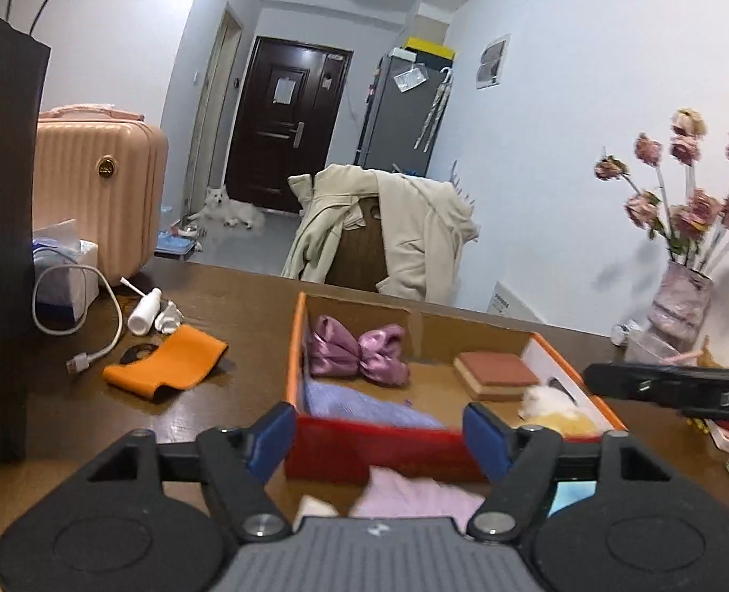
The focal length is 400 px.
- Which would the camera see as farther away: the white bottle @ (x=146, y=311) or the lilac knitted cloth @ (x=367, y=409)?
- the white bottle
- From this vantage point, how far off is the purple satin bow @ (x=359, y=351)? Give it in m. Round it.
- 0.44 meters
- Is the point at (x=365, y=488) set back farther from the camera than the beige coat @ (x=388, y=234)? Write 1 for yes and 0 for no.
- 0
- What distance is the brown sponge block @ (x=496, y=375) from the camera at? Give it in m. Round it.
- 0.46 meters
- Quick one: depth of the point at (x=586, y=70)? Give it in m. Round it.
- 1.16 meters
